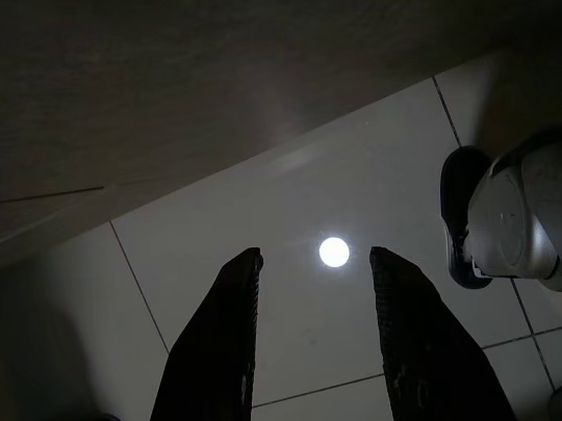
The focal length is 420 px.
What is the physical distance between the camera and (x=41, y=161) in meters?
0.219

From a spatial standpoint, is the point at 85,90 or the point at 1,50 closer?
the point at 1,50

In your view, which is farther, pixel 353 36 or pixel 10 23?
pixel 353 36

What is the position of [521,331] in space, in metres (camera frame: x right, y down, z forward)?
(0.358, 0.179, 0.601)

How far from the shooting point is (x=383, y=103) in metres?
0.592

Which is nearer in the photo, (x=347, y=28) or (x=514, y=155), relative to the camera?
(x=347, y=28)

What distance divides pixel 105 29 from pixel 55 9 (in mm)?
20

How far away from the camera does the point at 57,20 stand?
0.317ft

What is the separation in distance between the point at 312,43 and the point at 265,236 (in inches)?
19.21

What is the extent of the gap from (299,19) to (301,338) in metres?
0.603

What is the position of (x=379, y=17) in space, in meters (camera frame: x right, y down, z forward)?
(0.048, -0.094, 0.200)

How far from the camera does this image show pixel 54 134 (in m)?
0.188

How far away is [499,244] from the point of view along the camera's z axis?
297 millimetres

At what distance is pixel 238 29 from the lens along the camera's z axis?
0.490 feet

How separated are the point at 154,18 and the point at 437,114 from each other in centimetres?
53.9

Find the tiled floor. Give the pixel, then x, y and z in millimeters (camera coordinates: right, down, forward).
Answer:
(366,191), at (130, -28, 622)

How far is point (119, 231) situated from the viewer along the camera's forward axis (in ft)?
2.435

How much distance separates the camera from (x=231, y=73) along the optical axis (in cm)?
19.9
